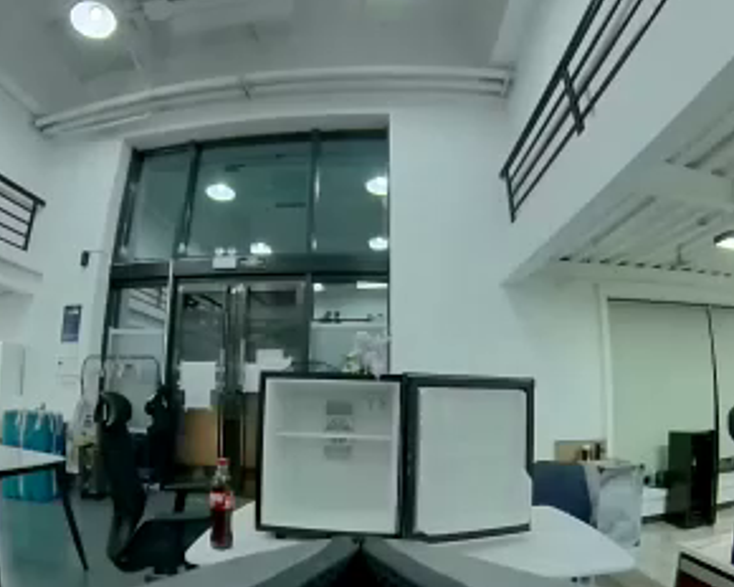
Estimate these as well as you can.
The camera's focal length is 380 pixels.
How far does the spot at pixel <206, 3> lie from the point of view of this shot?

That's 3.415 meters.

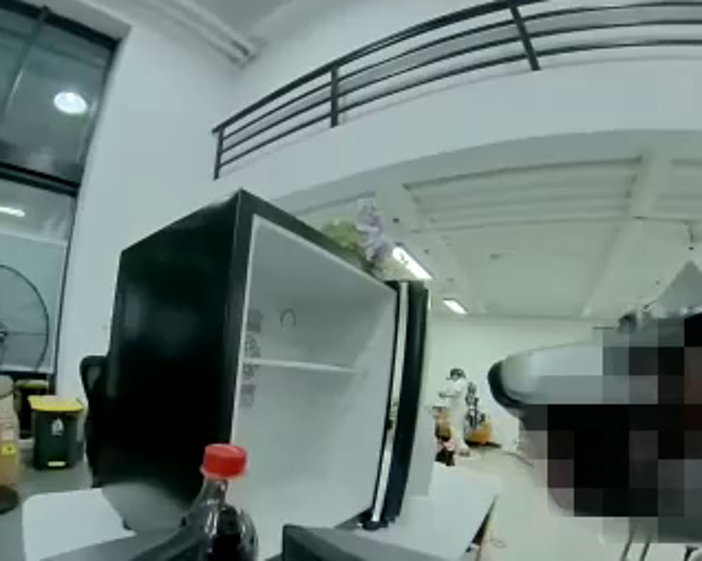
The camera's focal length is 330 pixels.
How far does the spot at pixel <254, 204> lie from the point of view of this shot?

That's 0.361 meters.

